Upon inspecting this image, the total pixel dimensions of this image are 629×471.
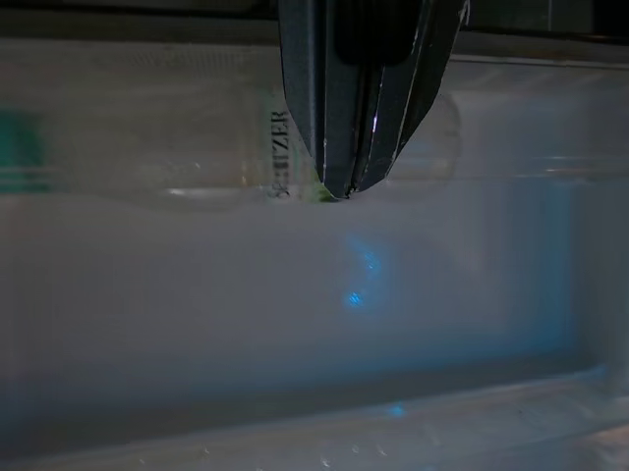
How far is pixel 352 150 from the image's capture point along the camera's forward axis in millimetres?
85

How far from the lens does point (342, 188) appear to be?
98mm

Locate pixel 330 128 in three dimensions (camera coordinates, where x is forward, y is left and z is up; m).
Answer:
(0.081, -0.003, 0.023)

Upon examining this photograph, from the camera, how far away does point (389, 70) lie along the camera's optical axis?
6.7cm

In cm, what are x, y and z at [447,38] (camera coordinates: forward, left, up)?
(6.6, -2.3, 3.5)

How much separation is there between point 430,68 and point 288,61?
26 millimetres

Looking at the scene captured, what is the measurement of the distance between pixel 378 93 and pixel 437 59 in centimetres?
1.2

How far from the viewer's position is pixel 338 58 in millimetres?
67

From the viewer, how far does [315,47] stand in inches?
2.62

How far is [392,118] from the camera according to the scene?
0.250ft

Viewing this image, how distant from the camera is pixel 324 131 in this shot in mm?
82

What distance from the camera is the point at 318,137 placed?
8.4 cm

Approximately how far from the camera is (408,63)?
6.7 centimetres

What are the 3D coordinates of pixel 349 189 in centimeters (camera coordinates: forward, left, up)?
(9.9, -0.9, 1.3)

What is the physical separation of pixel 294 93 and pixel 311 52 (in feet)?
0.04
